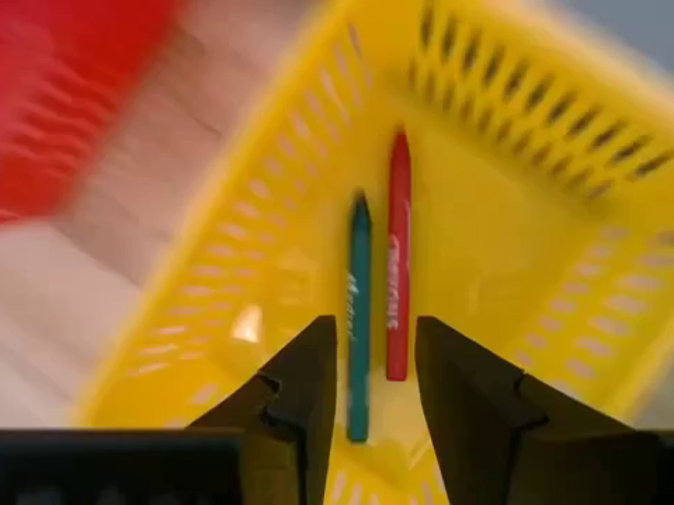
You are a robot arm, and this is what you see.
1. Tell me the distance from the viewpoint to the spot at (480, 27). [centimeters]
11.7 centimeters or so.
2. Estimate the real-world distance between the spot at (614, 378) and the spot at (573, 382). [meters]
The distance is about 0.014 meters.
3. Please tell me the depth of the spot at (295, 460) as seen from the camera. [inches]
Roughly 2.1 inches from the viewpoint.
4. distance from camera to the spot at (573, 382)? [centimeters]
Depth: 12.4 centimeters.
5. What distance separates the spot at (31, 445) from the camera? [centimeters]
Approximately 3.4 centimeters.
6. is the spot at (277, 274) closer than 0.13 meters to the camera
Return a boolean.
False
